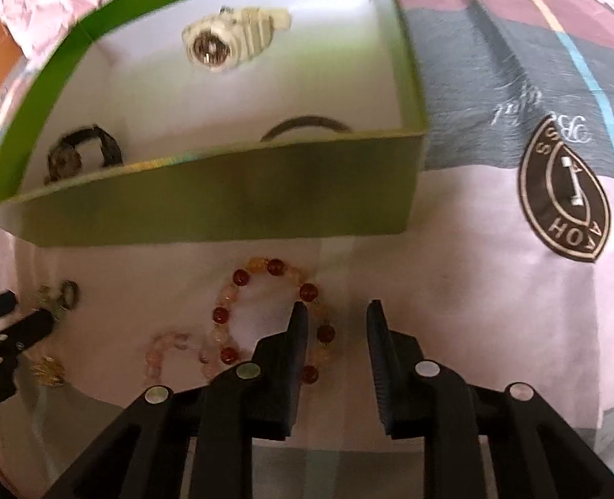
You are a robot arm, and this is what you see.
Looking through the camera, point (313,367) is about 0.128 metres away.
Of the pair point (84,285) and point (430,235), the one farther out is point (84,285).
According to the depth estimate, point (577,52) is 0.146 metres from the camera.
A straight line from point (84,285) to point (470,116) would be 0.259 metres long.
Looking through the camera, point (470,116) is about 0.146 metres away.
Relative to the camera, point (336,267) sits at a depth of 0.139 metres.
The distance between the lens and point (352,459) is 0.113 metres.
